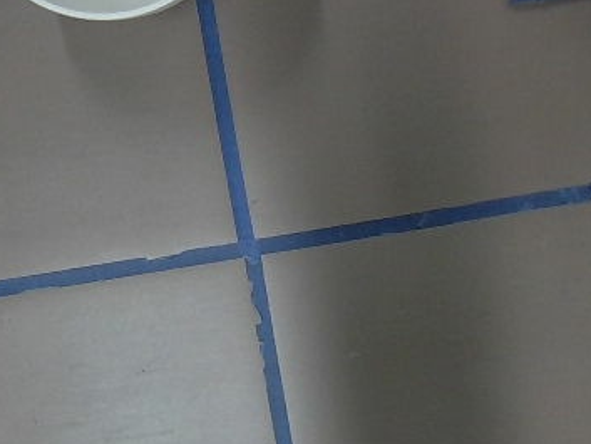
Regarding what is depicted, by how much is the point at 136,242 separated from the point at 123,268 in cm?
1.9

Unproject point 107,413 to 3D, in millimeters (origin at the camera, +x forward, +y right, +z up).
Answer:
(473, -116, -119)

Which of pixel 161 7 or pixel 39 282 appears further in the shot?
pixel 39 282

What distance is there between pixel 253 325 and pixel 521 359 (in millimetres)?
163

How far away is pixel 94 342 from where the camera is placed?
470mm

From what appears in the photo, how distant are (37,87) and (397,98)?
213 mm

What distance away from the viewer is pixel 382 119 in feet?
1.514

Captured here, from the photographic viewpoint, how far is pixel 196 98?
460 millimetres

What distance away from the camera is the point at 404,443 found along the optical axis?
476 millimetres

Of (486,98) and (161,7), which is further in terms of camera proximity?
(486,98)

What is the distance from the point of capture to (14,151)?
1.513 feet

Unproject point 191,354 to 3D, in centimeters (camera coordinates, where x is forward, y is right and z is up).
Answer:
(47.1, -6.4, -8.1)

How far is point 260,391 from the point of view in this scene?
1.552 ft

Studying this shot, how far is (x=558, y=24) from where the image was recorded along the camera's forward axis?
18.05 inches

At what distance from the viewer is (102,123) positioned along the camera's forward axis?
0.460 m

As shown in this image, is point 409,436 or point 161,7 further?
point 409,436

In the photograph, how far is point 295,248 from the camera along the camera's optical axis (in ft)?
1.531

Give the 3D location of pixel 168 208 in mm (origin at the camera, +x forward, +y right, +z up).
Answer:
(464, -77, 8)

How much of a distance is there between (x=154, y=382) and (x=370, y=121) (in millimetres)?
205

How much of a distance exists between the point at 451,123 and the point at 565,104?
0.216ft

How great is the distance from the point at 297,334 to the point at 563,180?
18.1cm
